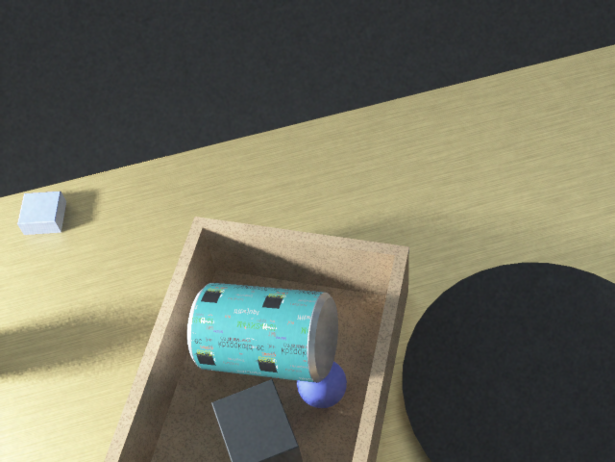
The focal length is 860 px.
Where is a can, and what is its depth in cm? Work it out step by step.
Location: (263, 331)
Edges: (188, 321), (336, 339)
Apparent size = sqrt((336 - 188)**2 + (339 - 321)**2) = 149 px
Physical size ~ 12.4 cm
Distance = focal length * physical size / apparent size = 860 * 12.4 / 149 = 71.6 cm
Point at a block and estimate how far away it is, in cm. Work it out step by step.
Location: (42, 213)
Edges: (40, 192), (43, 233)
Apparent size = sqrt((43 - 40)**2 + (233 - 192)**2) = 41 px
Physical size ~ 4.4 cm
Distance = focal length * physical size / apparent size = 860 * 4.4 / 41 = 92.3 cm
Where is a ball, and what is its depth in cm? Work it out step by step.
Location: (325, 389)
Edges: (303, 399), (345, 377)
Apparent size = sqrt((345 - 303)**2 + (399 - 377)**2) = 47 px
Physical size ~ 4.0 cm
Distance = focal length * physical size / apparent size = 860 * 4.0 / 47 = 73.2 cm
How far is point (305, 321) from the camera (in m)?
0.68
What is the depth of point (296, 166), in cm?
92.1
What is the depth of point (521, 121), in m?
0.93
